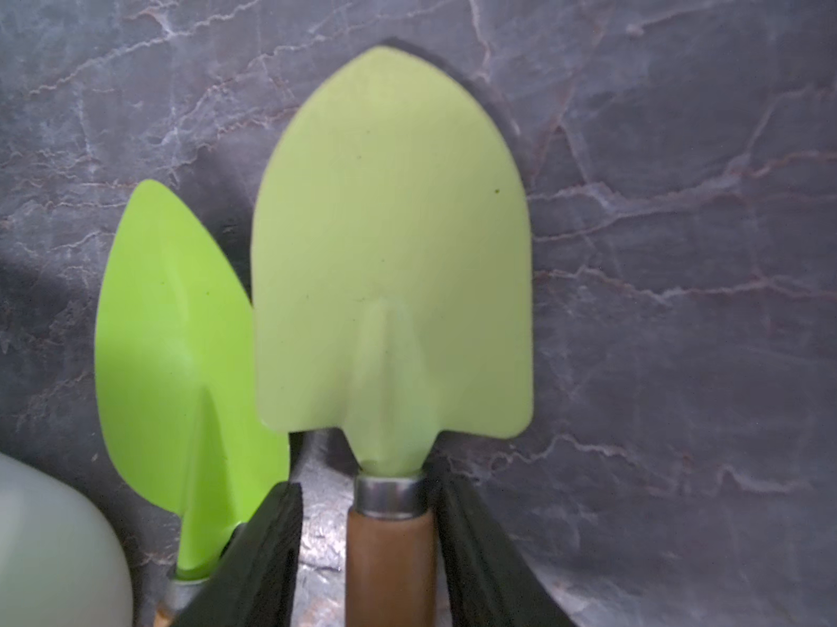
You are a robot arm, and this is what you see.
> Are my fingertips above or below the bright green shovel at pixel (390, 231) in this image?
below
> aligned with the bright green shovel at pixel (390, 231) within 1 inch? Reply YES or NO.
NO
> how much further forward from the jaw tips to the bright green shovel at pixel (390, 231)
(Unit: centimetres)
3.4 centimetres
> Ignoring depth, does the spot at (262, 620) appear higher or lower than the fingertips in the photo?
lower
